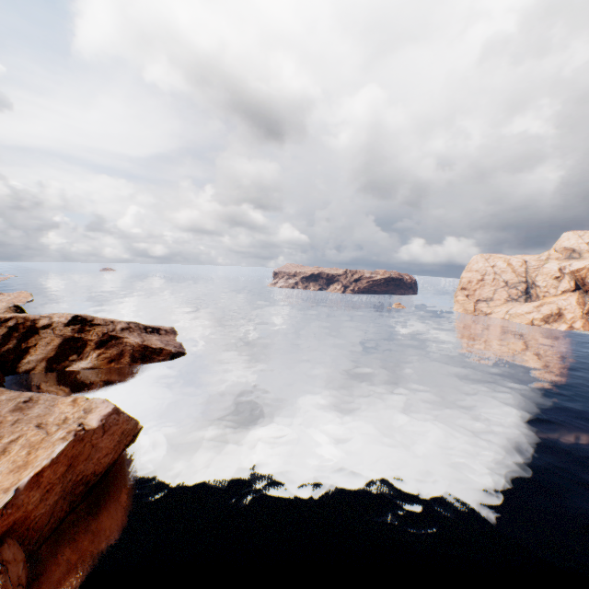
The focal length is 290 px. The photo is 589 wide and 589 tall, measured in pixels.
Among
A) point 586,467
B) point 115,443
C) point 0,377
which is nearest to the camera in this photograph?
point 115,443

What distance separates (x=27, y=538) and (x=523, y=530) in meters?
40.1

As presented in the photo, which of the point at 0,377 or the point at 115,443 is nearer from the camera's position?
the point at 115,443

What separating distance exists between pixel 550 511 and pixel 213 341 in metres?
66.4

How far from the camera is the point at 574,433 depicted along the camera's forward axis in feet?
137

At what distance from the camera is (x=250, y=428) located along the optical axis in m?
39.4

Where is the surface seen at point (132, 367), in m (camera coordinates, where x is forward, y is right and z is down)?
(57.44, -31.68, 14.27)

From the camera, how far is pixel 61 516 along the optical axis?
24.4m

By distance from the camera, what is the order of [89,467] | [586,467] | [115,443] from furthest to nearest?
1. [586,467]
2. [115,443]
3. [89,467]

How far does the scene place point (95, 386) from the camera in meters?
49.3

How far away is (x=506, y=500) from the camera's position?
29.4m

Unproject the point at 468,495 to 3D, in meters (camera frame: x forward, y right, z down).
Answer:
(29.83, 17.66, 20.37)

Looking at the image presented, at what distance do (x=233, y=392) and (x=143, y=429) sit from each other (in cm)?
1456

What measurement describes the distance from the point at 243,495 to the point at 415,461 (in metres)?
20.0

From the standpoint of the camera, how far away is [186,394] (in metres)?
47.9

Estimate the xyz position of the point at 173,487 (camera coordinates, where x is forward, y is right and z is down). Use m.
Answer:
(29.14, -11.97, 19.08)

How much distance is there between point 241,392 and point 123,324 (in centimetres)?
3311

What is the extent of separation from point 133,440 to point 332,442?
2317cm

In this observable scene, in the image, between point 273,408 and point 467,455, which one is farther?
point 273,408

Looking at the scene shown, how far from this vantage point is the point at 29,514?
21000 millimetres

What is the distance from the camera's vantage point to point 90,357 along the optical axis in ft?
185

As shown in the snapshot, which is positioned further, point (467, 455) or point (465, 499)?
point (467, 455)

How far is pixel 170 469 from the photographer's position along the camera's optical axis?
31438 millimetres
